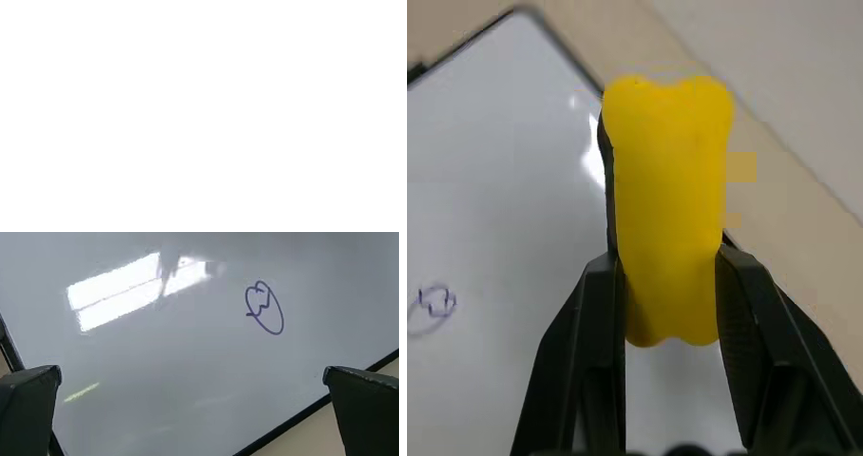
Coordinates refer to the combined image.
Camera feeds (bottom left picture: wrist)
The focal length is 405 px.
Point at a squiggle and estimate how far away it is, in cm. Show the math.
Location: (266, 308)
Edge pixels: (248, 288), (279, 333)
Apparent size = √((279 - 248)² + (333 - 288)²) = 55 px
Physical size ≈ 2.9 cm
Distance = focal length · physical size / apparent size = 405 · 2.9 / 55 = 21.4 cm
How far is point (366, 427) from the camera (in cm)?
8.6
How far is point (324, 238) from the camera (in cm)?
23.3
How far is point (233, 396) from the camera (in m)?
0.196
